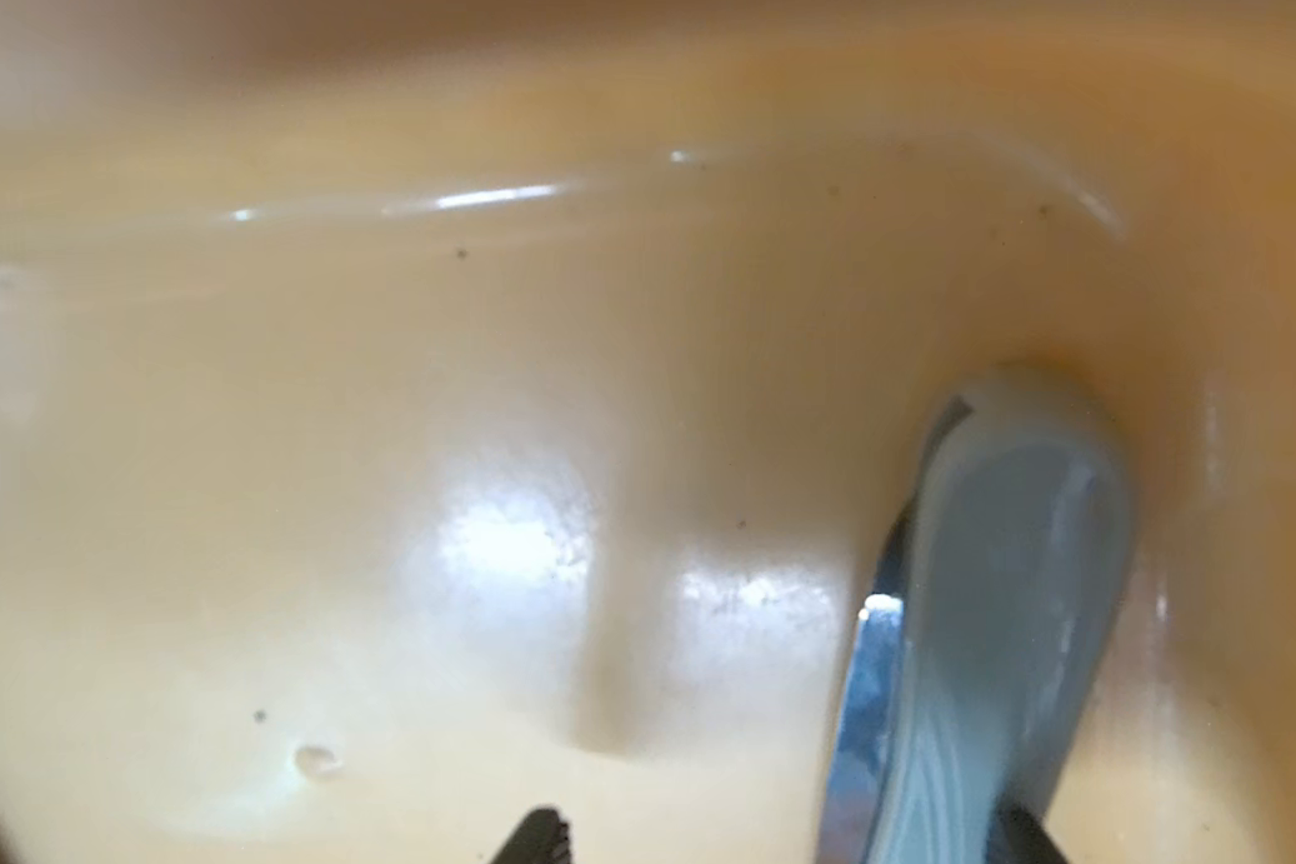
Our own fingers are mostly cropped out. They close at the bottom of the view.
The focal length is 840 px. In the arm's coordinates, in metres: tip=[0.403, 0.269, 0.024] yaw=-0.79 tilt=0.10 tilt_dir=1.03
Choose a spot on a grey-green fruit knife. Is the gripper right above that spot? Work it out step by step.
Grey-green fruit knife: at (962, 718)
Where the gripper would land: (769, 782)
Gap right in the picture: about 0.020 m
Gap up in the picture: about 0.020 m
Picture right, in the arm's axes = (cos(yaw), sin(yaw)) = (cos(-0.79), sin(-0.79)) = (0.704, -0.710)
Picture up, in the arm's axes = (-sin(yaw), cos(yaw)) = (0.710, 0.704)
Move = gap right * picture right + gap up * picture up = 0.020 * (0.704, -0.710) + 0.020 * (0.710, 0.704) = (0.028, 0.000) m
Goal = tip + move = (0.403, 0.269) + (0.028, 0.000) = (0.431, 0.269) m
Distance to move = sqrt(0.028^2 + 0.000^2) = 0.028 m
Lined up (within 0.02 m)? 0.028 >= 0.02, so no
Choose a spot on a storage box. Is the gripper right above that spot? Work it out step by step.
Storage box: at (326, 432)
Where the gripper would land: (769, 782)
Gap right in the picture: about -0.048 m
Gap up in the picture: about 0.044 m
Picture right, in the arm's axes = (cos(yaw), sin(yaw)) = (cos(-0.79), sin(-0.79)) = (0.704, -0.710)
Picture up, in the arm's axes = (-sin(yaw), cos(yaw)) = (0.710, 0.704)
Move = gap right * picture right + gap up * picture up = -0.048 * (0.704, -0.710) + 0.044 * (0.710, 0.704) = (-0.003, 0.065) m
Goal = tip + move = (0.403, 0.269) + (-0.003, 0.065) = (0.400, 0.334) m
Distance to move = sqrt((-0.003)^2 + 0.065^2) = 0.065 m
Lined up (within 0.02 m)? 0.065 >= 0.02, so no
